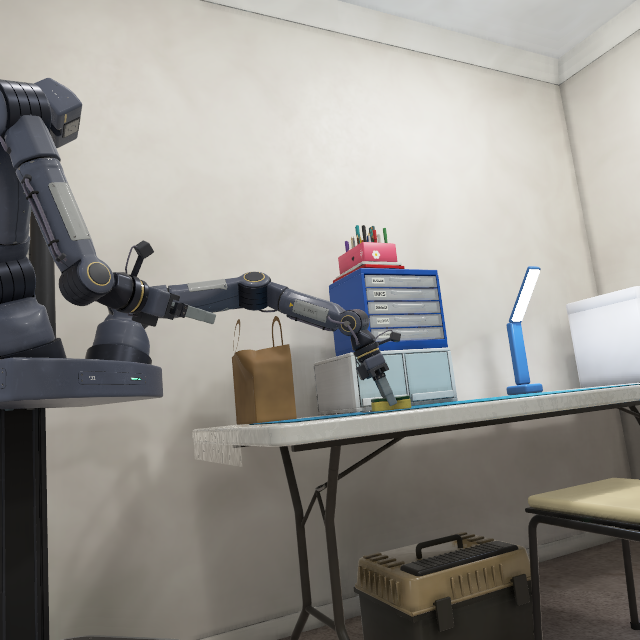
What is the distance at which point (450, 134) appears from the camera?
107.03 inches

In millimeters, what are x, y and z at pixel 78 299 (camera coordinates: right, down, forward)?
(-402, -34, 915)

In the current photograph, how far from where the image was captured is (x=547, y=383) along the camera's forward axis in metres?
2.683

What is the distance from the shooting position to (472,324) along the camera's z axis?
2.549 m

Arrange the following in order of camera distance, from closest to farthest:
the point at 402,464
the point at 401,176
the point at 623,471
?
1. the point at 402,464
2. the point at 401,176
3. the point at 623,471

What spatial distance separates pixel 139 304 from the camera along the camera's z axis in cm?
98.0

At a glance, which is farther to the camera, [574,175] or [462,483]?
[574,175]

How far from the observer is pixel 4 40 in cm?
189.0

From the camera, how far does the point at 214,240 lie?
6.829 feet

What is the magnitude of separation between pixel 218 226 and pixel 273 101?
631 mm

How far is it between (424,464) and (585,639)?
2.677 feet

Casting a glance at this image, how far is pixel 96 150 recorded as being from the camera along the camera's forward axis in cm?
195.4

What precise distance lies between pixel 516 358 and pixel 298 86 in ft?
4.920

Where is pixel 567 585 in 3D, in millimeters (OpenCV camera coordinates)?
(958, 1028, 2125)

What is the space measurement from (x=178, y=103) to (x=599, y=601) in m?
2.397

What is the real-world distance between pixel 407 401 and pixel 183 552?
987mm

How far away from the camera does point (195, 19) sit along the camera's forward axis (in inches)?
87.62

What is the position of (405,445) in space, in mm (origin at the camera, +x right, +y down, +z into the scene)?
(354, 519, 2272)

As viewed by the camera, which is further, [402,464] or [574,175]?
[574,175]

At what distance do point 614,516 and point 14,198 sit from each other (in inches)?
58.06

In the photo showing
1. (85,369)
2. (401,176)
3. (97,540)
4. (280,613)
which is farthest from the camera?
(401,176)

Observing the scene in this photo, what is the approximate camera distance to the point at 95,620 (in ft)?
5.520

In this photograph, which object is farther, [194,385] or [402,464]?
[402,464]
